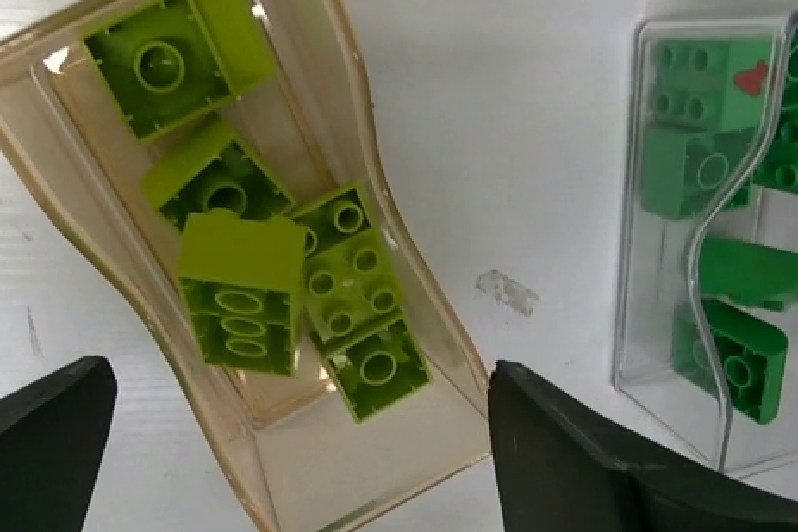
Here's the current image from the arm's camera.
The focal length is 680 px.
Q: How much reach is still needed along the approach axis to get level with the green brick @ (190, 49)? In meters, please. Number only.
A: 0.086
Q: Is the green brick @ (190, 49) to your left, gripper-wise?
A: Yes
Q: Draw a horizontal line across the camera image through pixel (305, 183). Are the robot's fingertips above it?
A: No
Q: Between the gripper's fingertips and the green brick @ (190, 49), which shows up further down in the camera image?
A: The gripper's fingertips
